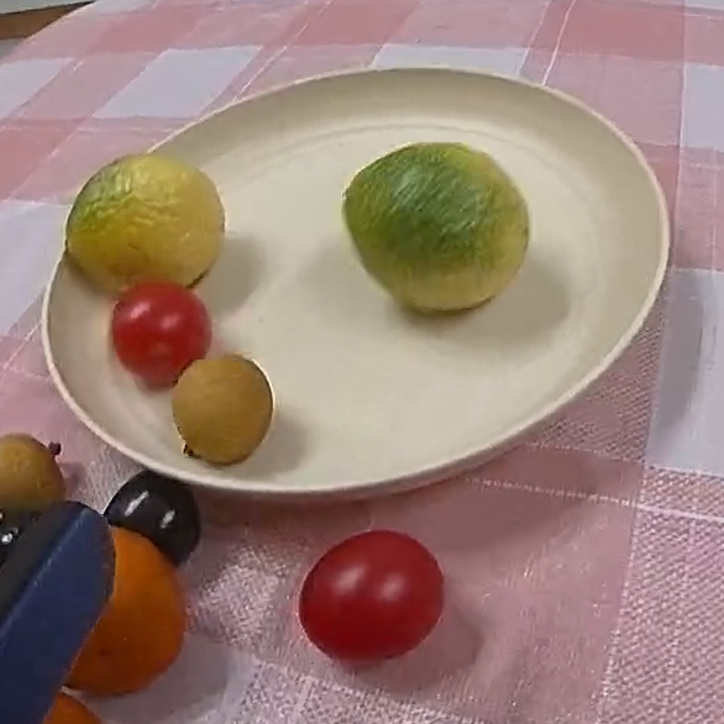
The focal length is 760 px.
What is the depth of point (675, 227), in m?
0.249
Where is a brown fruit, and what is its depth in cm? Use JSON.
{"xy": [221, 400], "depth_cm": 18.3}
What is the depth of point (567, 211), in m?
0.250
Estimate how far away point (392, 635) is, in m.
0.143
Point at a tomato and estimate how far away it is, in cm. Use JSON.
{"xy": [373, 596], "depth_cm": 14.4}
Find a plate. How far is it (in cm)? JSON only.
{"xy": [387, 400], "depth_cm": 20.7}
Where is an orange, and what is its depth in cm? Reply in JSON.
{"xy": [132, 646], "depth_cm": 14.0}
